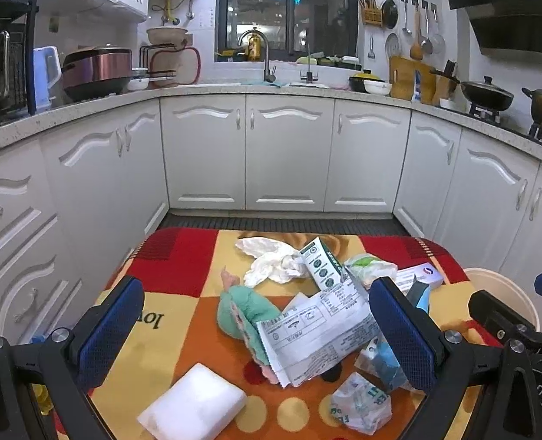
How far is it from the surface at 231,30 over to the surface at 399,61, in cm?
121.2 centimetres

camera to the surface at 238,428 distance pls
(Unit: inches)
7.4 inches

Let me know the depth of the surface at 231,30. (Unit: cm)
159.8 centimetres

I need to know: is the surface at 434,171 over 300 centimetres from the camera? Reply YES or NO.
NO

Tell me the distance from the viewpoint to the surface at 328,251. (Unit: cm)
34.2 centimetres

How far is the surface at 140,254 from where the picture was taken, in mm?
411 millimetres

